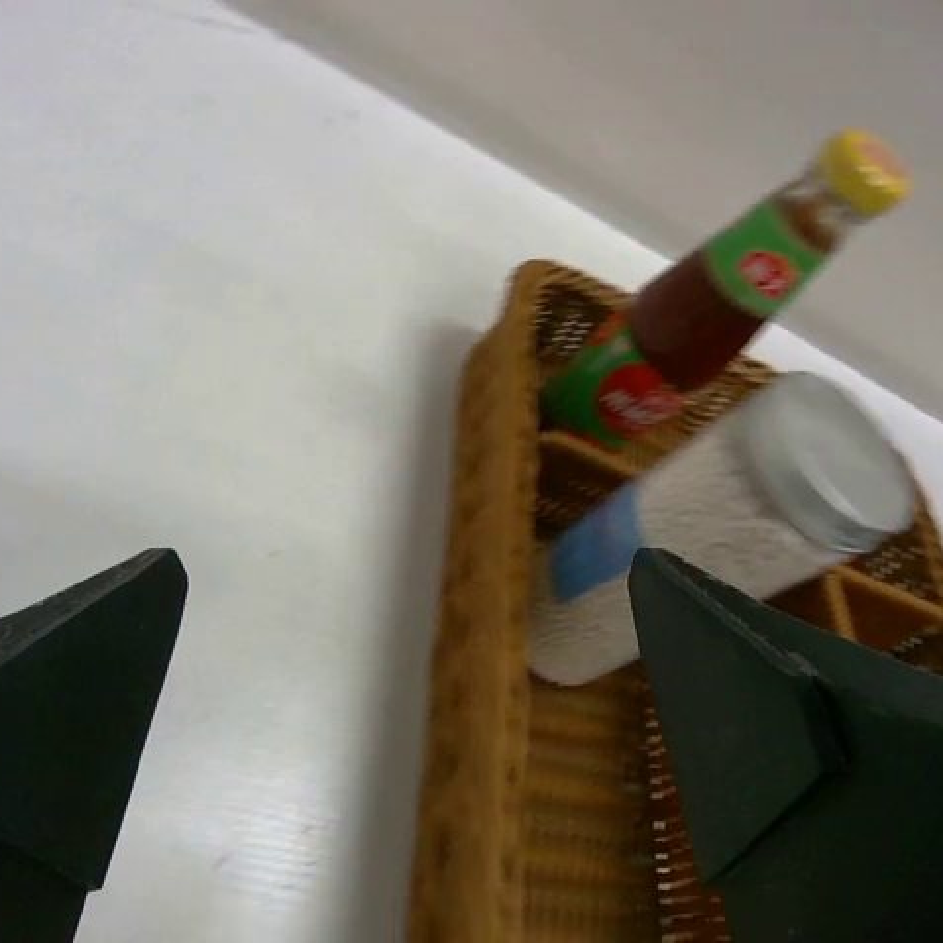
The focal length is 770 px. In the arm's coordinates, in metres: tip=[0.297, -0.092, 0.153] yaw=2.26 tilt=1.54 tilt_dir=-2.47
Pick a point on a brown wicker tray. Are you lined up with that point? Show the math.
Brown wicker tray: at (549, 833)
Where the gripper would land if lowered vertically: (201, 767)
Gap right in the image: about 0.129 m
Gap up in the image: about -0.009 m
Image right, in the arm's axes = (cos(yaw), sin(yaw)) = (cos(2.26), sin(2.26)) = (-0.636, 0.772)
Image up, in the arm's axes = (-sin(yaw), cos(yaw)) = (-0.772, -0.636)
Move = gap right * image right + gap up * image up = 0.129 * (-0.636, 0.772) + (-0.009) * (-0.772, -0.636) = (-0.075, 0.105) m
Target = tip + move = (0.297, -0.092) + (-0.075, 0.105) = (0.222, 0.013) m
Distance to move = sqrt((-0.075)^2 + 0.105^2) = 0.129 m
Lined up (within 0.02 m)? 0.129 >= 0.02, so no
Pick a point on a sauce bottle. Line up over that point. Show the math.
Sauce bottle: at (698, 315)
Where the gripper would land if lowered vertically: (201, 767)
Gap right in the image: about 0.137 m
Gap up in the image: about 0.165 m
Image right, in the arm's axes = (cos(yaw), sin(yaw)) = (cos(2.26), sin(2.26)) = (-0.636, 0.772)
Image up, in the arm's axes = (-sin(yaw), cos(yaw)) = (-0.772, -0.636)
Move = gap right * image right + gap up * image up = 0.137 * (-0.636, 0.772) + 0.165 * (-0.772, -0.636) = (-0.215, 0.001) m
Target = tip + move = (0.297, -0.092) + (-0.215, 0.001) = (0.082, -0.091) m
Distance to move = sqrt((-0.215)^2 + 0.001^2) = 0.215 m
Already lined up (within 0.02 m)? 0.215 >= 0.02, so no
